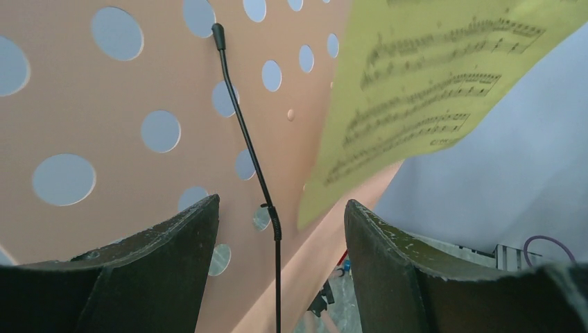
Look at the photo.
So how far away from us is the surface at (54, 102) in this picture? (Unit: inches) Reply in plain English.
The image puts the surface at (54, 102) at a depth of 4.2 inches.
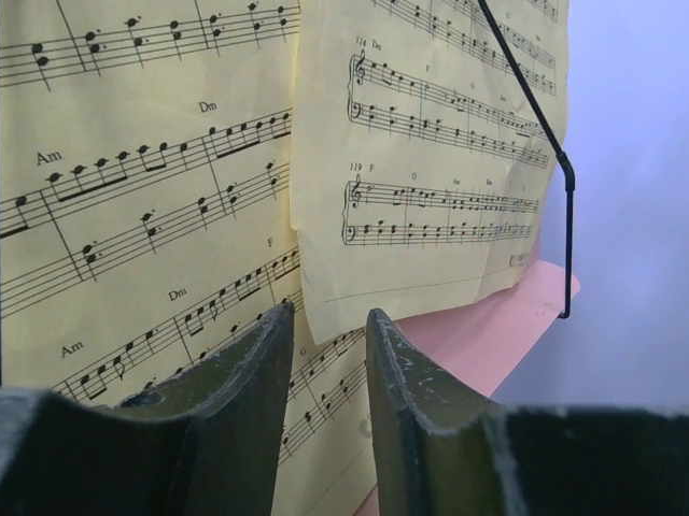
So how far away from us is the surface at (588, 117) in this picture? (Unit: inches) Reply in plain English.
The image puts the surface at (588, 117) at a depth of 19.6 inches.
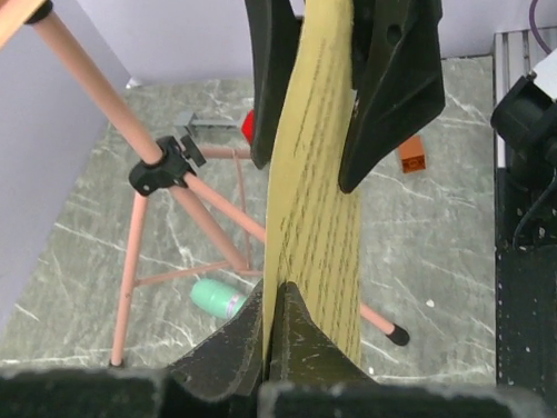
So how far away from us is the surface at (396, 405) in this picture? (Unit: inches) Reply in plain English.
The image puts the surface at (396, 405) at a depth of 1.2 inches.
